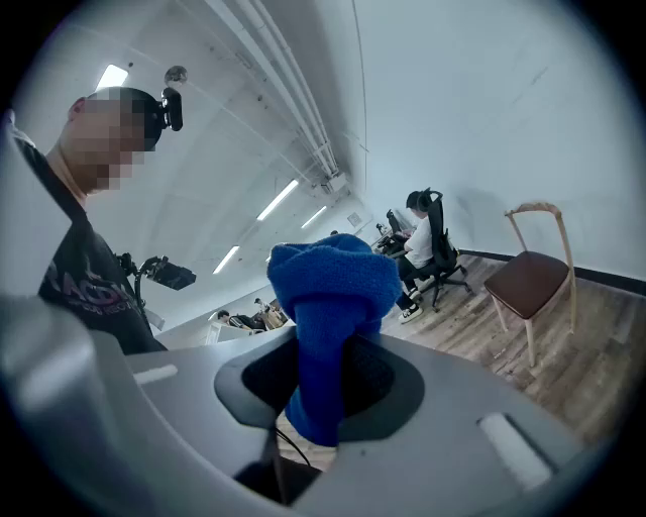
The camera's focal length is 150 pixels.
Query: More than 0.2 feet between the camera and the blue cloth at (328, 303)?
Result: Yep
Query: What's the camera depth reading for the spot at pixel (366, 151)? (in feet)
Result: 7.4 feet
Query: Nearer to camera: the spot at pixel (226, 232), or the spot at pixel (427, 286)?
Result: The spot at pixel (427, 286)
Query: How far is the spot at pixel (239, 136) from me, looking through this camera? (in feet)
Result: 6.9 feet
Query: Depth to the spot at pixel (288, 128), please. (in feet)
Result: 8.1 feet
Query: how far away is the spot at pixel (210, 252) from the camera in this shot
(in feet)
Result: 12.3 feet
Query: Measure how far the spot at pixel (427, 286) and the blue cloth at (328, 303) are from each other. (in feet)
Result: 6.7 feet
